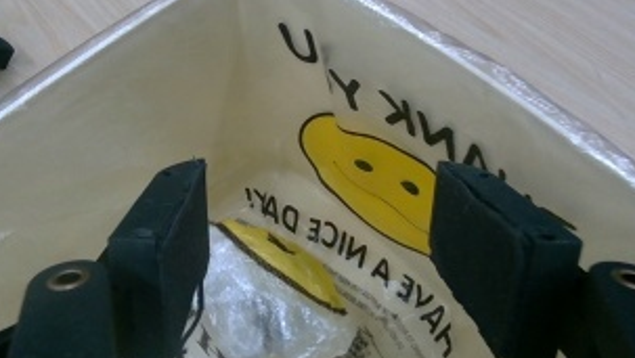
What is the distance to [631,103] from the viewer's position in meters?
0.304

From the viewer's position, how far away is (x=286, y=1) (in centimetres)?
15.5

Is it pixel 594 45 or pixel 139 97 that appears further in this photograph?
pixel 594 45

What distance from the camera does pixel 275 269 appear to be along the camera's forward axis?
0.201 m

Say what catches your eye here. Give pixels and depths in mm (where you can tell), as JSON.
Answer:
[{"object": "crumpled clear wrapper", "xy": [277, 317]}, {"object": "plastic bag", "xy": [361, 158], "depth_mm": 193}]

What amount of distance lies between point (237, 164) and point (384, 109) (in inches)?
3.80

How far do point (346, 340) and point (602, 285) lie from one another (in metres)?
0.149

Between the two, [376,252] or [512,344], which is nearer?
[512,344]

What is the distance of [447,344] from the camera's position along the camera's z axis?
0.213 m

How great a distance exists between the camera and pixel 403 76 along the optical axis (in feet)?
0.480

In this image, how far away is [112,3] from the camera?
1.053 feet

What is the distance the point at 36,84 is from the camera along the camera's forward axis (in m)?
0.120

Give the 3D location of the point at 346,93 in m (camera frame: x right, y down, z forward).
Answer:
(0.011, -0.032, 0.170)

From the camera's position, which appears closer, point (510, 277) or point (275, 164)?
point (510, 277)

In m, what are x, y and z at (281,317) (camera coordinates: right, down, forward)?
(-0.016, 0.059, 0.196)

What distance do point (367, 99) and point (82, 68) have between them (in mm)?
95

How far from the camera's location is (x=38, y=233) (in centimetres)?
14.4

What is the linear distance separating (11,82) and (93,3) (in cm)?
8.4
